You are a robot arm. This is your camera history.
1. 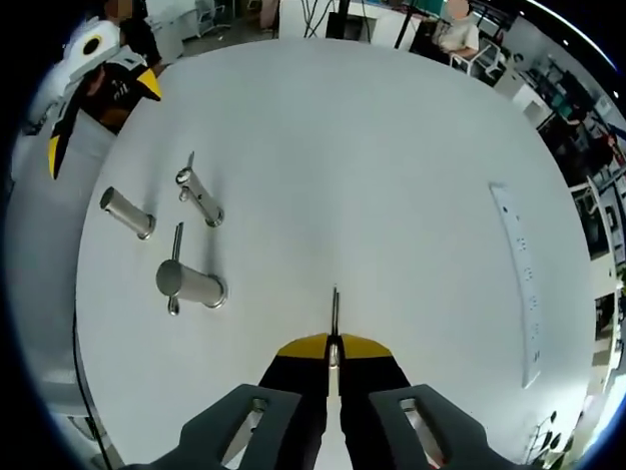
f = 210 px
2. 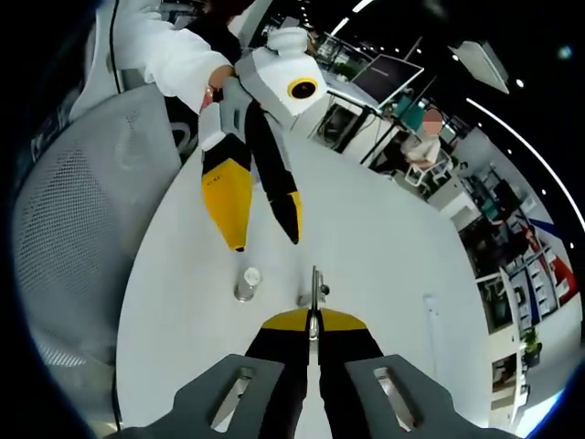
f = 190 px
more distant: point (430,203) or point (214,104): point (430,203)
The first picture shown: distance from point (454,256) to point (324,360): 16.7 centimetres
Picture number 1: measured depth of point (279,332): 14.5 centimetres
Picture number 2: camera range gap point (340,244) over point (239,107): 23.4 centimetres
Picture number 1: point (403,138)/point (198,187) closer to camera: point (198,187)
